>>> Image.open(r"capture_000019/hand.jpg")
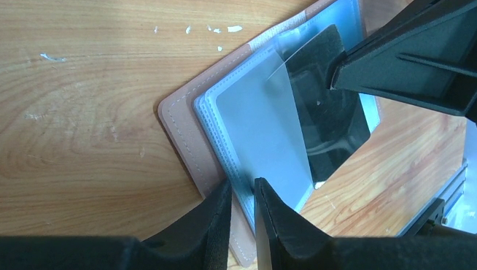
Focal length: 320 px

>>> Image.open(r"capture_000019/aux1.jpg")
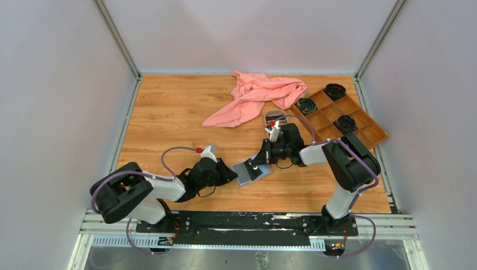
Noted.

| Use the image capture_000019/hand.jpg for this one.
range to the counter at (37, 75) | 95 mm |
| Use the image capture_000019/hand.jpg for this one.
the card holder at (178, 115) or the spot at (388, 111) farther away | The spot at (388, 111) |
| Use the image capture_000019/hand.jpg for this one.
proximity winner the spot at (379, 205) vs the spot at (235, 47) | The spot at (235, 47) |
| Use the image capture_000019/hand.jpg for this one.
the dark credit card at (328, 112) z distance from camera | 195 mm |
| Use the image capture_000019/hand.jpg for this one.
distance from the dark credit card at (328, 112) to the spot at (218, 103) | 86 mm |
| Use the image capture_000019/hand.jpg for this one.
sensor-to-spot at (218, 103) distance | 139 mm |
